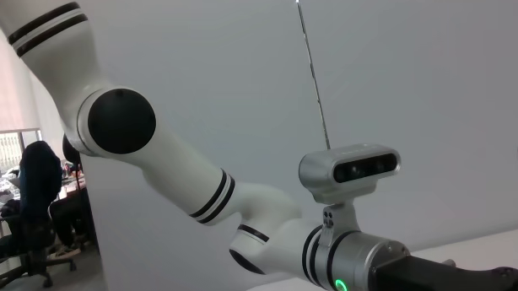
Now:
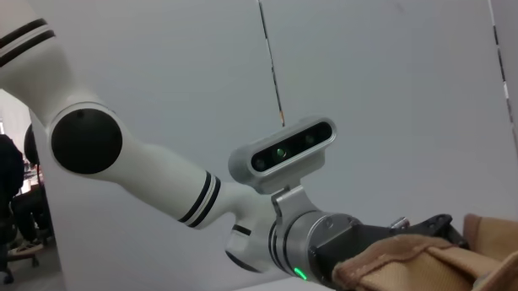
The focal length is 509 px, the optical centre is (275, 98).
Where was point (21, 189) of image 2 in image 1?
[59, 195]
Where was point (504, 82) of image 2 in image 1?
out of view
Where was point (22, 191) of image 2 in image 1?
[60, 196]
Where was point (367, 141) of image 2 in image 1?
[408, 137]
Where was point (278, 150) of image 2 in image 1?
moved
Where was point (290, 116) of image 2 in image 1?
[329, 112]
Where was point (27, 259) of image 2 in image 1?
[65, 263]
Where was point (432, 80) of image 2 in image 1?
[475, 73]
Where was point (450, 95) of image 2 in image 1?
[495, 89]
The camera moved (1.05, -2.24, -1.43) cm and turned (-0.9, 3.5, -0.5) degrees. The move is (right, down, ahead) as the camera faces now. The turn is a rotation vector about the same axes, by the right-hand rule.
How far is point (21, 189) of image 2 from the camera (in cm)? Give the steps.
Same point in image 1: (59, 195)
Lens distortion: small
Without the rotation = (59, 195) rotated by (0.9, -3.5, 0.5) degrees = (21, 187)
Disparity in y = 187 − 189 = -2 px, too small to triangulate
Depth by eye ≈ 406.3 cm
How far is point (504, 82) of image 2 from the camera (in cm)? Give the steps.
Same point in image 1: out of view, so can't triangulate
Depth by eye ≈ 92.1 cm
